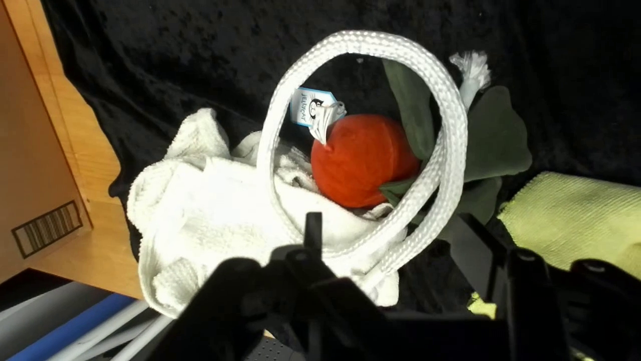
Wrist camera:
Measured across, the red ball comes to 2.8 inches.
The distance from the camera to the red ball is 9.9 inches.
